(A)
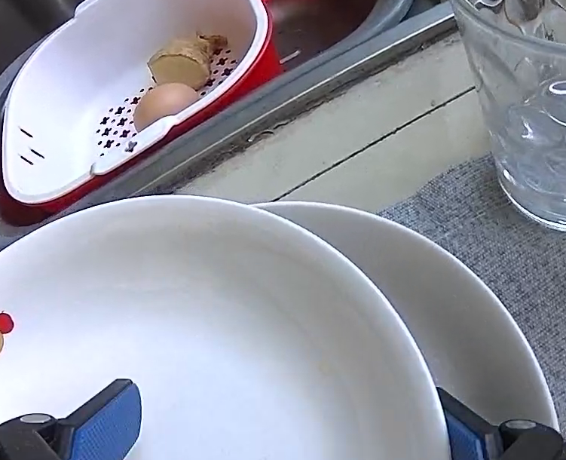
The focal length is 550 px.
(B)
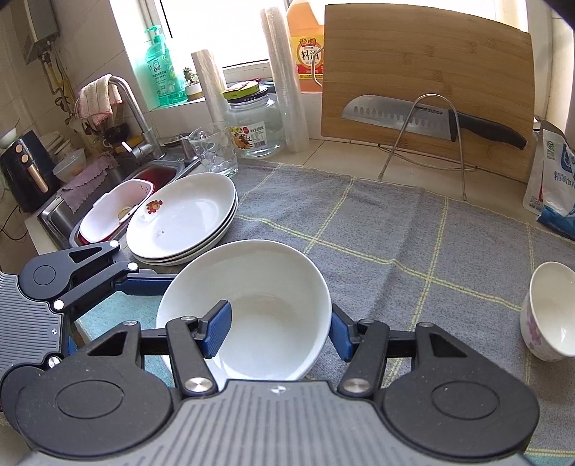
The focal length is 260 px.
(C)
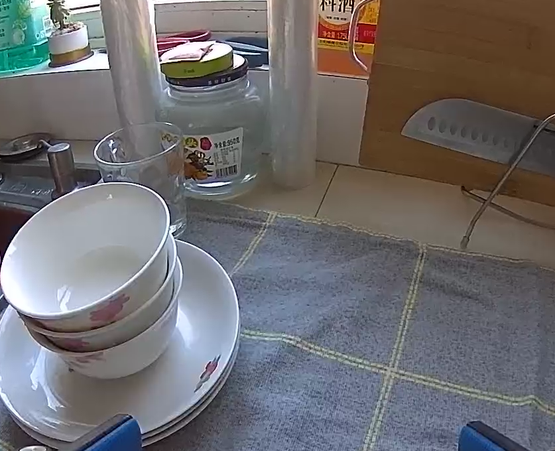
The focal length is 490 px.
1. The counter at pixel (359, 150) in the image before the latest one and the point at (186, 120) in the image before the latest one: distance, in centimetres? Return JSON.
{"answer_cm": 52.4}
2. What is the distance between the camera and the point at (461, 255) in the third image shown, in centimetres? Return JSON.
{"answer_cm": 43.7}
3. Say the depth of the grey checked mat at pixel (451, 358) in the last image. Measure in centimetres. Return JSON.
{"answer_cm": 34.4}
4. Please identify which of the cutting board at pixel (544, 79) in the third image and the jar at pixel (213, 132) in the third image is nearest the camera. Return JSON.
{"answer": "cutting board"}
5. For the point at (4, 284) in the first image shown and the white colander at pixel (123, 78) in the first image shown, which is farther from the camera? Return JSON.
{"answer": "white colander at pixel (123, 78) in the first image shown"}
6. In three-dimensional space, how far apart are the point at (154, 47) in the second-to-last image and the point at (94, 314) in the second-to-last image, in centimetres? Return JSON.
{"answer_cm": 77.9}
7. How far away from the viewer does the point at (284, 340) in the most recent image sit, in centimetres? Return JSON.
{"answer_cm": 35.8}
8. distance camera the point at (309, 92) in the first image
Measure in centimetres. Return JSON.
{"answer_cm": 26.5}
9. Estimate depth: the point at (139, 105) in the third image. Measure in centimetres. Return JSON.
{"answer_cm": 52.6}
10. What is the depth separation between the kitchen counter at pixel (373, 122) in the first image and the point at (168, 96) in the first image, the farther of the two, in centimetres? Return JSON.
{"answer_cm": 13.5}
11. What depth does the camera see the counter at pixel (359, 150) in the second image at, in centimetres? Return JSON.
{"answer_cm": 48.6}
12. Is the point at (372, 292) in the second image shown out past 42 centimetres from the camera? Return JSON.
{"answer": false}
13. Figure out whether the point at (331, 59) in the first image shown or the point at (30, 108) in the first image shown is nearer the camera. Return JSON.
{"answer": "point at (331, 59) in the first image shown"}
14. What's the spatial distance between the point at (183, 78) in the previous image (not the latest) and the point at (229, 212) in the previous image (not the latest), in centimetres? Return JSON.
{"answer_cm": 61.9}
